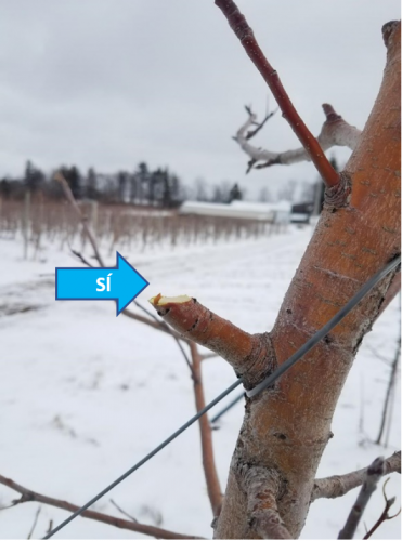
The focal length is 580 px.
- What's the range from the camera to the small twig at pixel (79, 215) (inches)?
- 22.1in
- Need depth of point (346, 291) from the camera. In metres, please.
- 0.349m
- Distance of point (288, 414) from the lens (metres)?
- 0.360m
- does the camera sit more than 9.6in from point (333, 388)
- Yes
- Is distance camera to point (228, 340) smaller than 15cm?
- No
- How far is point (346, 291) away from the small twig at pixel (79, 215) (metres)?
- 0.302m
